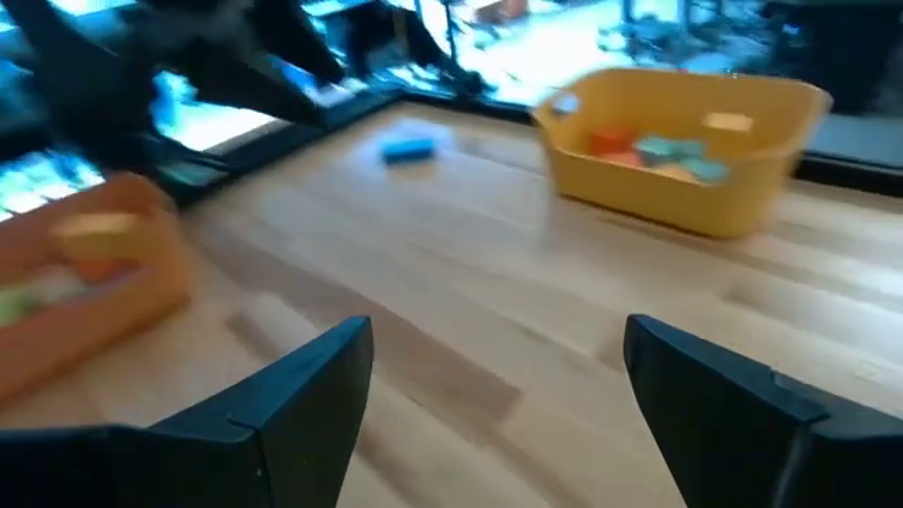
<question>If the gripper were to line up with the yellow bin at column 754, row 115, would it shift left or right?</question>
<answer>Right</answer>
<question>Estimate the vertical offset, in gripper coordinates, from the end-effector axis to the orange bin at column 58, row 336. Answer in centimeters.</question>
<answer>Down by 11.0 centimeters</answer>
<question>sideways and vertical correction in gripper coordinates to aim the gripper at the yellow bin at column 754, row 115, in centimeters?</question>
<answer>Right by 23.8 centimeters and up by 3.0 centimeters</answer>
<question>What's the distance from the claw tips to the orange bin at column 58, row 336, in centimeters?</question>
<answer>Approximately 36.2 centimeters</answer>
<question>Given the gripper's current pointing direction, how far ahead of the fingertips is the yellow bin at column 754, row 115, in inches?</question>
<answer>Approximately 12.3 inches</answer>
